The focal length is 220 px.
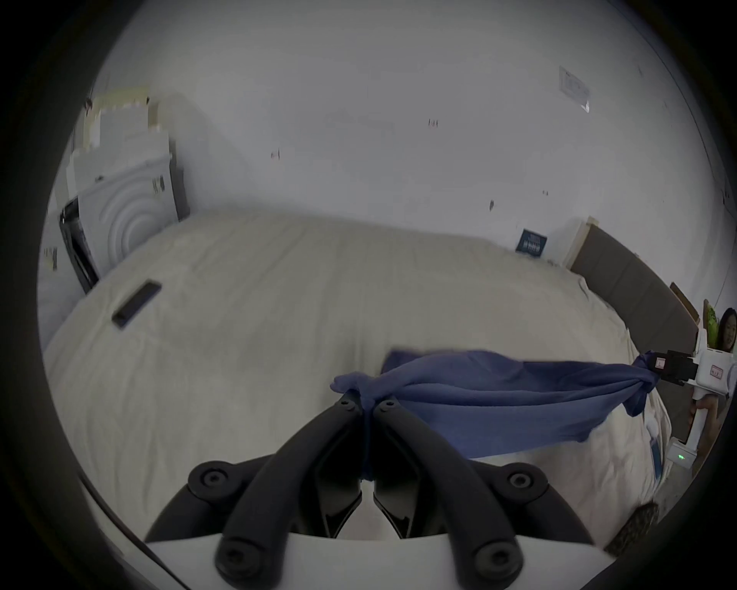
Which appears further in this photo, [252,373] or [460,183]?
[460,183]

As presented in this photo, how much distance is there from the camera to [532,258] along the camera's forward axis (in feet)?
2.83

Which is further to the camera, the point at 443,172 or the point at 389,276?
the point at 443,172

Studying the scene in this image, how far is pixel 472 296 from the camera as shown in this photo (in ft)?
1.72

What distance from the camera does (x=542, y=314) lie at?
1.641 ft

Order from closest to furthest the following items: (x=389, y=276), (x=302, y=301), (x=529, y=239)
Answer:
(x=302, y=301) → (x=389, y=276) → (x=529, y=239)

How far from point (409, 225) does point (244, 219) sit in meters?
0.72

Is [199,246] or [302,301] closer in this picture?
[302,301]

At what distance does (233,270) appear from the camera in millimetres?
483

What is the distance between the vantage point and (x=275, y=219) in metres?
0.79

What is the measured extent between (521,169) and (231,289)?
1168mm

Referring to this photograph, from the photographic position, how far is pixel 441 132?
0.68m

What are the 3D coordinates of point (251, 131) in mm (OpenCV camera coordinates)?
(-530, -737, 703)

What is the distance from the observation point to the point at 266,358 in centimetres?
31.4

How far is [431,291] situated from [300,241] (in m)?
0.42

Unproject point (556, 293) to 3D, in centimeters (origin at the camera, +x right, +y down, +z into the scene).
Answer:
(68.9, -0.7, 60.5)

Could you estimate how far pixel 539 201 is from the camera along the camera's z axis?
30.52 inches

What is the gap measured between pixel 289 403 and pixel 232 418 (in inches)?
3.42

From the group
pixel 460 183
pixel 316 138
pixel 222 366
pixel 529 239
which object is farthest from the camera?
pixel 529 239

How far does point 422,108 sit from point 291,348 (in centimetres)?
93.1

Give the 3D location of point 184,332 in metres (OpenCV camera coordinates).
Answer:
(-0.353, 0.071, 0.314)

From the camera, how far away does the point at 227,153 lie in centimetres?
76.0

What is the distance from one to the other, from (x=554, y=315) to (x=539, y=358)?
0.758ft
